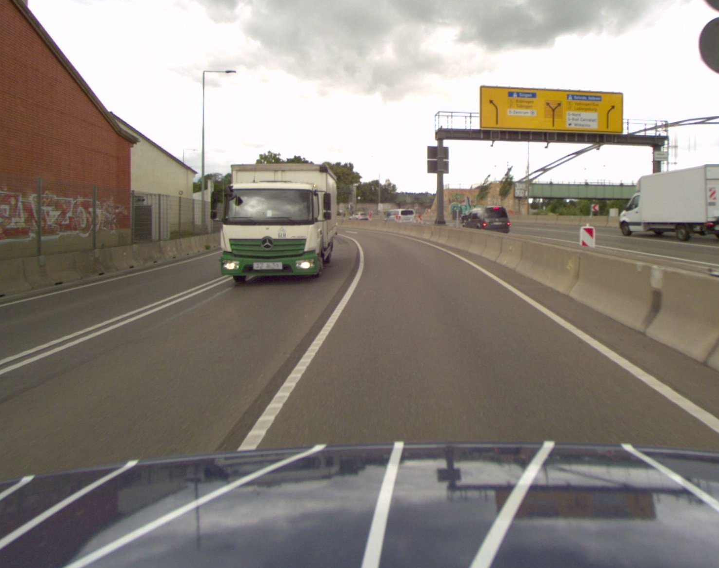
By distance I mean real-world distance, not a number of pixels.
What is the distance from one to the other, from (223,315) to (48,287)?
719cm

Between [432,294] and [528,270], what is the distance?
268 cm

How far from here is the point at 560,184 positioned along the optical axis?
206 feet

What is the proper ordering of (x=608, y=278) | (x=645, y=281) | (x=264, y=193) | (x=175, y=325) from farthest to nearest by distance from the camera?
(x=264, y=193), (x=175, y=325), (x=608, y=278), (x=645, y=281)

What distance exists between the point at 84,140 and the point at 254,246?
1189 cm

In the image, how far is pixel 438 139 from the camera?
80.1 ft

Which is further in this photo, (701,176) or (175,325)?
(701,176)

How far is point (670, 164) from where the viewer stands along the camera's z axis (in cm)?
2528

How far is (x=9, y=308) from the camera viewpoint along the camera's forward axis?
10545 millimetres

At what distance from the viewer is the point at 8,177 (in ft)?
45.8

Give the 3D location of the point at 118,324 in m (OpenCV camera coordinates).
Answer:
(-4.00, 0.63, 8.13)

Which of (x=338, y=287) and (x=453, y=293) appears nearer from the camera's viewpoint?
(x=453, y=293)

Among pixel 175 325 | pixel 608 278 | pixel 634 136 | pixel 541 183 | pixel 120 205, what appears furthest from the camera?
pixel 541 183

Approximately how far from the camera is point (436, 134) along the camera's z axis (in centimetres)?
2496

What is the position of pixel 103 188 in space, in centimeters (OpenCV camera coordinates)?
(-1069, -415, 1954)

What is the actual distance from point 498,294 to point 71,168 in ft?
54.0

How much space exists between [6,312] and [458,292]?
9251 mm

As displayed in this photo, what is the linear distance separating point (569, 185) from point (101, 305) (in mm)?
66330

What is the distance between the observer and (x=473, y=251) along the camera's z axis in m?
15.9

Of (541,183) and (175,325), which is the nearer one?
(175,325)

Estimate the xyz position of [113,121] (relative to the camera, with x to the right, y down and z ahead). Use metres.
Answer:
(-10.59, -7.16, 19.66)

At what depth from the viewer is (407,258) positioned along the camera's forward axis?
52.9 feet

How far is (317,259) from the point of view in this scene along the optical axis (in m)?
11.2
